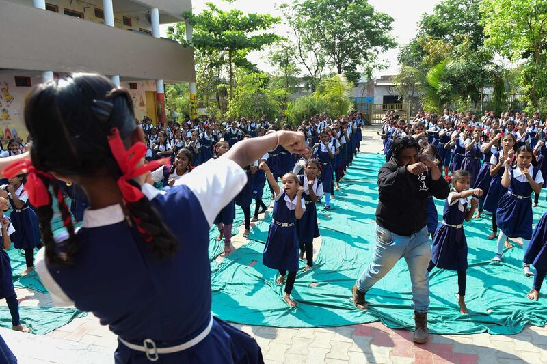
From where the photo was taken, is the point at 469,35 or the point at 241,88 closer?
the point at 241,88

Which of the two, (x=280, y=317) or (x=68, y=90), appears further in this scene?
(x=280, y=317)

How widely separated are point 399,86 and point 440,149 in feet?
58.5

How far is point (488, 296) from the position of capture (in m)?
4.51

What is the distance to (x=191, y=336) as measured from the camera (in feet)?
3.86

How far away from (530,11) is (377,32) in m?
15.9

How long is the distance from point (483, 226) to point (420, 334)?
12.4ft

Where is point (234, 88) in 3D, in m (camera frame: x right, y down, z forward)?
(-2.20, -5.23, 22.42)

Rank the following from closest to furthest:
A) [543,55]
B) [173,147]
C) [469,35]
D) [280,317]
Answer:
1. [280,317]
2. [173,147]
3. [543,55]
4. [469,35]

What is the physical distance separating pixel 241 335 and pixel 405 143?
8.82ft

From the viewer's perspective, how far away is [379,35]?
3122cm

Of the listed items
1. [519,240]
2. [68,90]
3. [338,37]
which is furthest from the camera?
[338,37]

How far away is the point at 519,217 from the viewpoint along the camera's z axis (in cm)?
512

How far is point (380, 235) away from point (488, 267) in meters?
2.39

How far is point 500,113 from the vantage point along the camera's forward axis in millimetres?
21297

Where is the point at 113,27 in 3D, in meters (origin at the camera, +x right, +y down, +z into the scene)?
(-6.17, -5.94, 15.45)

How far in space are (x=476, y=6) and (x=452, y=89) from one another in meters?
12.8

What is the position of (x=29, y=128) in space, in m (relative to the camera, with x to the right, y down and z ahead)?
(-0.57, -0.13, 0.95)

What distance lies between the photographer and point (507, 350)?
140 inches

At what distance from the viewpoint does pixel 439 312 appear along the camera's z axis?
4191 millimetres

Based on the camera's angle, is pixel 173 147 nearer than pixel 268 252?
No

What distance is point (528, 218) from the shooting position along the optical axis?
16.7 feet

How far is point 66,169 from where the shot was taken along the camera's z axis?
3.13 ft
